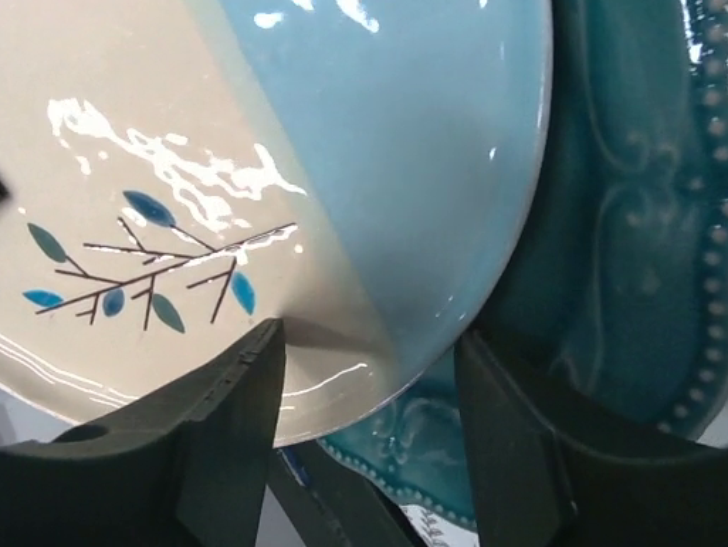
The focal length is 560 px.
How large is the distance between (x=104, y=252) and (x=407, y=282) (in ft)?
0.278

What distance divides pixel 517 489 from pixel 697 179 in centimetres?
5.7

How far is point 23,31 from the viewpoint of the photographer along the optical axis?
0.132 m

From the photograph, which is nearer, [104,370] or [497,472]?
[497,472]

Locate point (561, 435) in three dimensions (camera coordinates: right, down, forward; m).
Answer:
(0.026, 0.021, 0.073)

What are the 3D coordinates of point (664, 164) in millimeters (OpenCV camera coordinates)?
(50, -18, 91)

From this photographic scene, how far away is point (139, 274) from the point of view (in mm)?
154

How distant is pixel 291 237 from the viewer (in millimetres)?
138

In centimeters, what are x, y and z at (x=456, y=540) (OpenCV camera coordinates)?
(4.1, 11.8, 24.8)

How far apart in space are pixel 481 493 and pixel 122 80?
0.408 ft

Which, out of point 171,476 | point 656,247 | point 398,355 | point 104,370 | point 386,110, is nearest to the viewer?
point 171,476

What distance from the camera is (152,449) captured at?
0.066m

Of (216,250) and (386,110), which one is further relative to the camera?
(216,250)

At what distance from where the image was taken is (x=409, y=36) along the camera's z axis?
0.364ft

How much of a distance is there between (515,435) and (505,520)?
18 millimetres

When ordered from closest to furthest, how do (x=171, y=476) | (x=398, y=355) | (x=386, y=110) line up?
(x=171, y=476)
(x=386, y=110)
(x=398, y=355)

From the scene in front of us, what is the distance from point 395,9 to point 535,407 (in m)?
0.080

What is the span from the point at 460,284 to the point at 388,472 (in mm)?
85

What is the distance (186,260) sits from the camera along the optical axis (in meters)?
0.148

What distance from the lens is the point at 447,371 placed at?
0.549 ft

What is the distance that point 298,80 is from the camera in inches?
4.77

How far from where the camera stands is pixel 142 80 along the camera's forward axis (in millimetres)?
132

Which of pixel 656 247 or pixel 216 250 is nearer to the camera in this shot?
pixel 656 247
